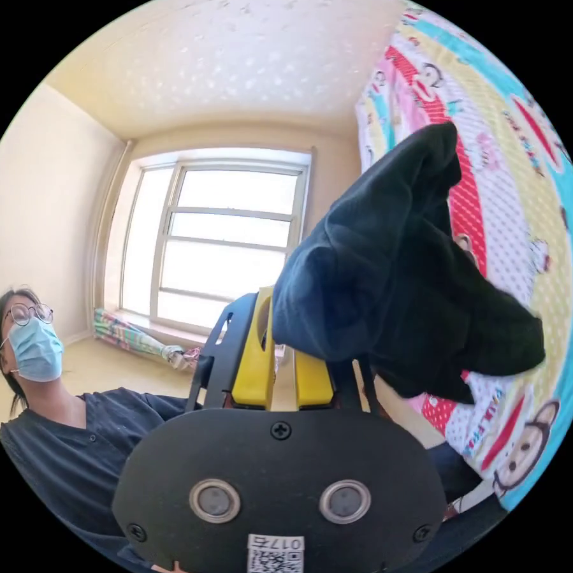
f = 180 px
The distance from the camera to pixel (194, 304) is 1.53 meters.
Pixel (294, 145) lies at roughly 1.31 meters from the camera.
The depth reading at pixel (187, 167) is 1.50 meters.
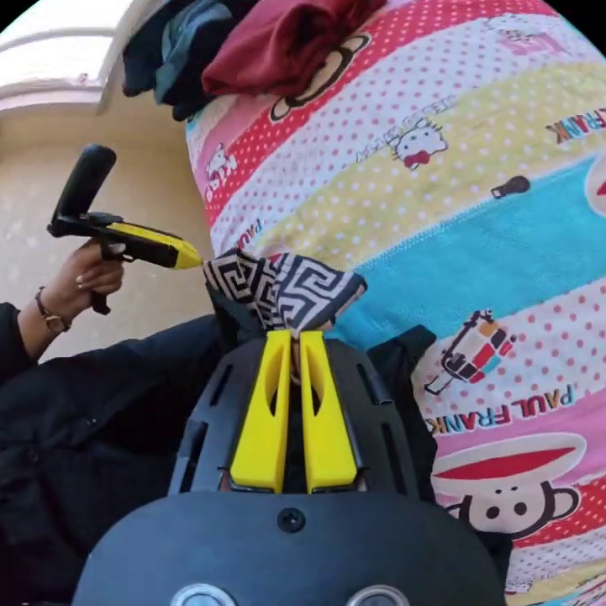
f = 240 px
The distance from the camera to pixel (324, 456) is 0.06 meters.
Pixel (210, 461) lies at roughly 0.05 meters from the camera.
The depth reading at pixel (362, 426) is 0.07 meters.
